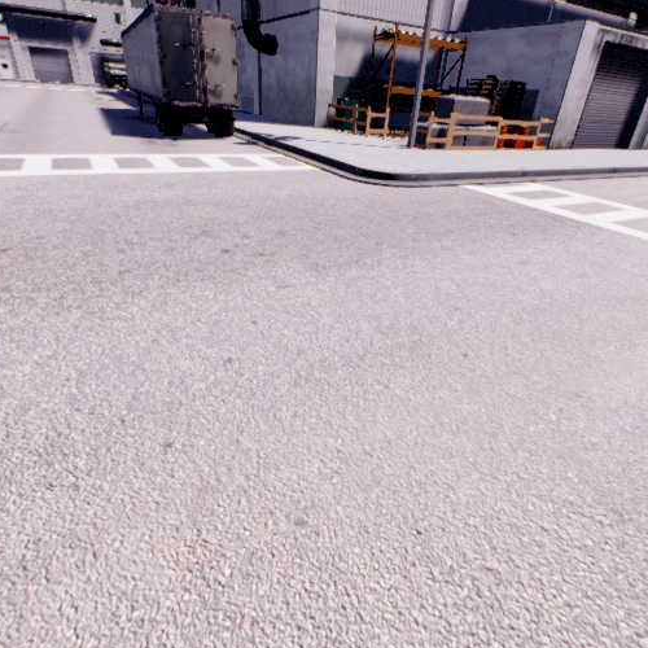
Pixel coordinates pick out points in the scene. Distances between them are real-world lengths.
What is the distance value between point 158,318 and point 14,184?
21.9 feet

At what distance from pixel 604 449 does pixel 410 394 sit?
1346 millimetres

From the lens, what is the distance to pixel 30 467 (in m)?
2.42

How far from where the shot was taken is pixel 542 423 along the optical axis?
116 inches

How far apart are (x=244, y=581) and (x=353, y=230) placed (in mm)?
5783

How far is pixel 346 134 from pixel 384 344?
18266mm

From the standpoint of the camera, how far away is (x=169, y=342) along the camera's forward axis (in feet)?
11.9

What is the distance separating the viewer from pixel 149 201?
7754 millimetres

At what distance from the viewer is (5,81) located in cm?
6210

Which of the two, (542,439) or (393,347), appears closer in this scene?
(542,439)

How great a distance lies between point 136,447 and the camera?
8.46 feet

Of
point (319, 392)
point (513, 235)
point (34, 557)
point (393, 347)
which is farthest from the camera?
point (513, 235)

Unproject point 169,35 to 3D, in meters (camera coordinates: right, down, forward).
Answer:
(-5.08, -9.51, 14.04)

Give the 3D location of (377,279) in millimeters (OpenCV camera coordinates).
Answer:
(676, -547, 5127)

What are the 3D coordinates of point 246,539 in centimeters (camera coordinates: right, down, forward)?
(-38, 109, 208)

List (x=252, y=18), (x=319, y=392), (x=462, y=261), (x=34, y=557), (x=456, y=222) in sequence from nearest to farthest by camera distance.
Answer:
(x=34, y=557)
(x=319, y=392)
(x=462, y=261)
(x=456, y=222)
(x=252, y=18)

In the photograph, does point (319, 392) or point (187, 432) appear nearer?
point (187, 432)

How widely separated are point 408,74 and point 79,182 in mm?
20273

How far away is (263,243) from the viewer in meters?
6.08

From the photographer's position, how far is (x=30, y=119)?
61.3ft

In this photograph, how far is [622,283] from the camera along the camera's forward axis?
548 centimetres

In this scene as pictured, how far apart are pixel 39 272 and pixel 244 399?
10.9 ft

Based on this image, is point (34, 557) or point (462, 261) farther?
point (462, 261)
